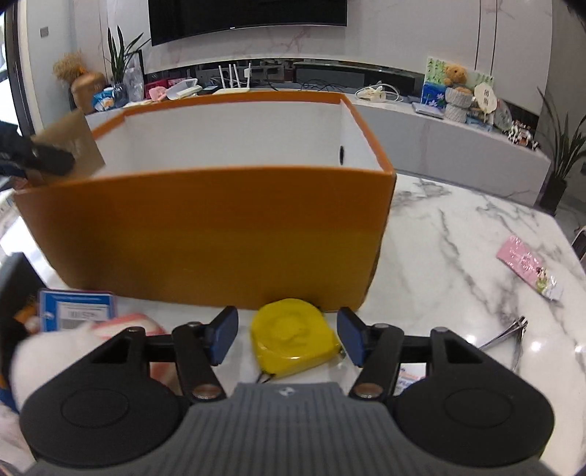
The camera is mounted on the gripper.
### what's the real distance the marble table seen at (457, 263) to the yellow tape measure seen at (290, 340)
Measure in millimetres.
about 192 millimetres

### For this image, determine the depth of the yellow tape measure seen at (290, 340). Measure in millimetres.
about 148 millimetres

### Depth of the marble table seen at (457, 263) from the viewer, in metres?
about 0.236 metres

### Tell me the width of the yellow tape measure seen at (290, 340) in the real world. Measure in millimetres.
about 47 millimetres

